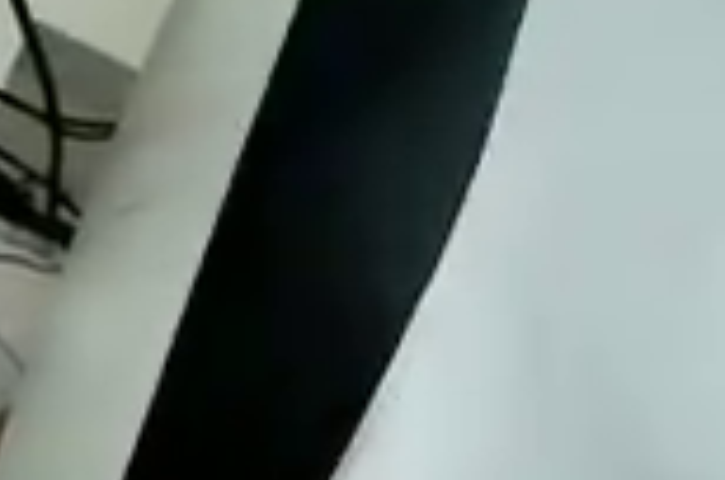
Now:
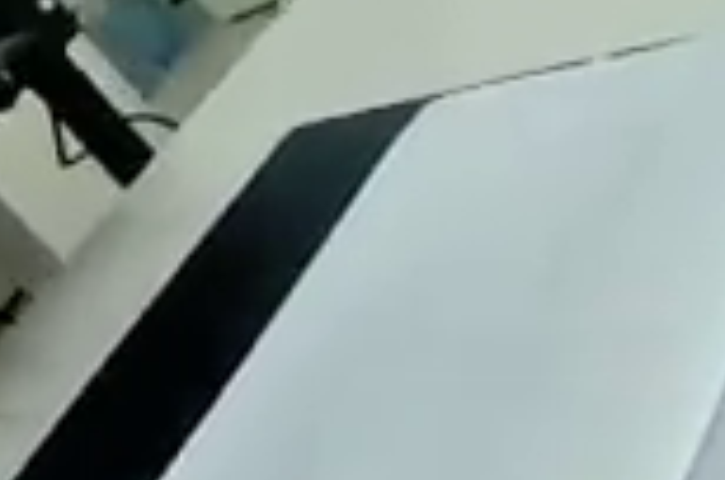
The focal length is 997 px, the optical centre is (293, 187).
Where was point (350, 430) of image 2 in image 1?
out of view
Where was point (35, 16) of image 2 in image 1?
out of view
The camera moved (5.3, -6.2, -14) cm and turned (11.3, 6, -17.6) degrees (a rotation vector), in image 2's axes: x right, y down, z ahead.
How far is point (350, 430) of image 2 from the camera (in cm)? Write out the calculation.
Match in image 1: out of view, so can't triangulate
Depth: about 26.7 cm
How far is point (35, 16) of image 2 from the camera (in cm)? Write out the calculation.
Match in image 1: out of view, so can't triangulate
Depth: about 62.2 cm
